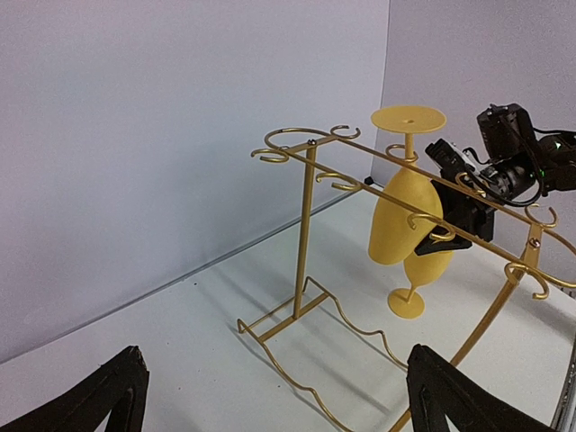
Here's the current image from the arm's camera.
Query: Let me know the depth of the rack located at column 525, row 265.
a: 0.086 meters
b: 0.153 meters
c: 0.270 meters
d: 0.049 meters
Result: b
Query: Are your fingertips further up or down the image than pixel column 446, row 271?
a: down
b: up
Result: a
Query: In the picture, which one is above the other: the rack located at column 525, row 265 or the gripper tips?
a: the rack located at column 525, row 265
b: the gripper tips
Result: a
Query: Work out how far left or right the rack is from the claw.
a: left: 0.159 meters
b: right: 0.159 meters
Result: b
